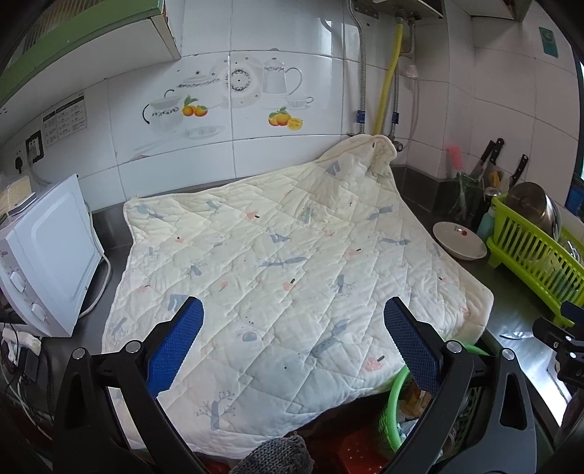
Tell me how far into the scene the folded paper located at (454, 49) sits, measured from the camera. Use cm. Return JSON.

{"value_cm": null}

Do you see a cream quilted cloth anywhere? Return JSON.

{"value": true}

